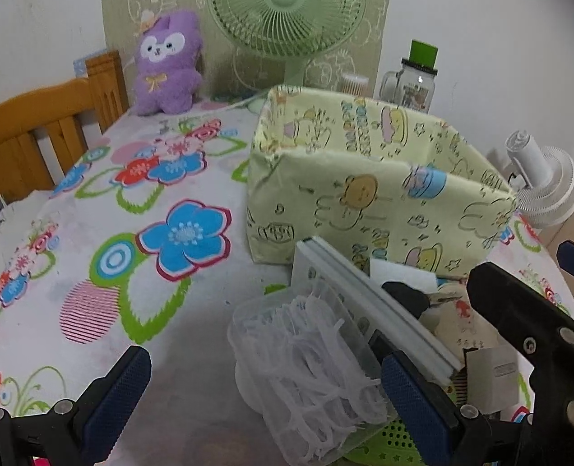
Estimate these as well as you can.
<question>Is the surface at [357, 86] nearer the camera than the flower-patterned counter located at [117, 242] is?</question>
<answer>no</answer>
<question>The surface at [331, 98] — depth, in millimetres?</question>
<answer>Somewhere near 254 mm.</answer>
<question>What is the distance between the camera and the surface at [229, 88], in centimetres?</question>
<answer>Approximately 53.7 cm.</answer>
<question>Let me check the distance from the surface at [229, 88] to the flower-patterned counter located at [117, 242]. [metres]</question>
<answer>~0.458 m</answer>
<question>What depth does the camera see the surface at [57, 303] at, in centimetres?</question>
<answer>That's 16.2 cm.</answer>
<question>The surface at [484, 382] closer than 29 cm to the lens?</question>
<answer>yes</answer>
